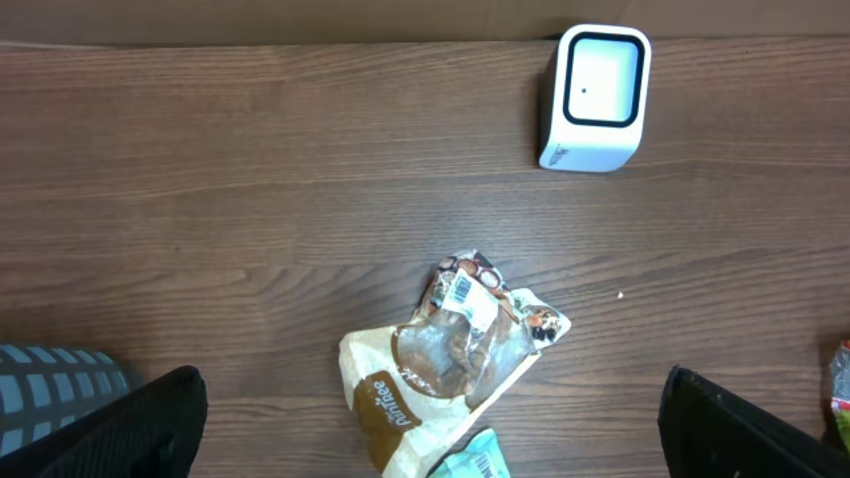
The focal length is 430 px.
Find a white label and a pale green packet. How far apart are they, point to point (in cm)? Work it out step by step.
White label: pixel (468, 300), depth ≈ 40.5 cm
Pale green packet: pixel (480, 452), depth ≈ 39.3 cm
Gap in the image plane ≈ 13.8 cm
Depth gap = 40.5 - 39.3 = 1.2 cm
Total distance = √(gap in the image plane² + depth gap²) = √(13.8² + 1.2²) = 13.9 cm
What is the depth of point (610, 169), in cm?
46.0
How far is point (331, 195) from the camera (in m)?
0.454
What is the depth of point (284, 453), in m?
0.401
